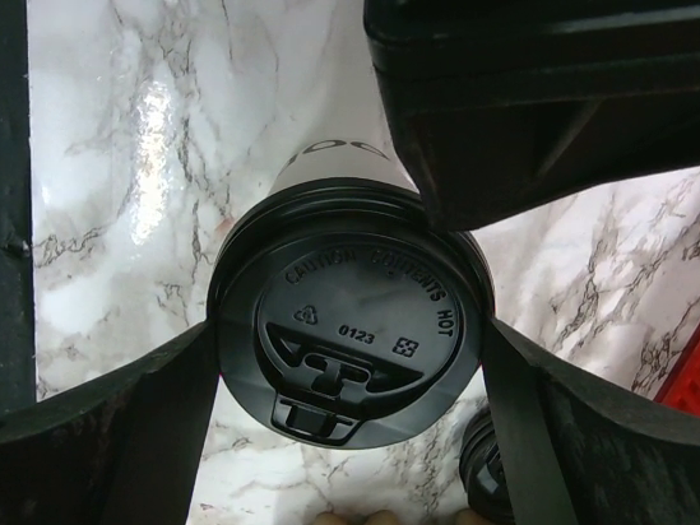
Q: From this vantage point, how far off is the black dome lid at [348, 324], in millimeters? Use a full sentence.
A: The depth of the black dome lid at [348, 324] is 142 mm.
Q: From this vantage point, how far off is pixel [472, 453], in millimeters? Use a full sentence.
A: The depth of pixel [472, 453] is 320 mm.
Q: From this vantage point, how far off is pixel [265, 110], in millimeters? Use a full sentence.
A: The depth of pixel [265, 110] is 232 mm.
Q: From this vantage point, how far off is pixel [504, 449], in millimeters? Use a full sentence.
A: The depth of pixel [504, 449] is 120 mm.
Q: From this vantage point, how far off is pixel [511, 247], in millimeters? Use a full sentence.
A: The depth of pixel [511, 247] is 275 mm.
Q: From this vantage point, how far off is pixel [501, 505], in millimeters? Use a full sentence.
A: The depth of pixel [501, 505] is 342 mm.
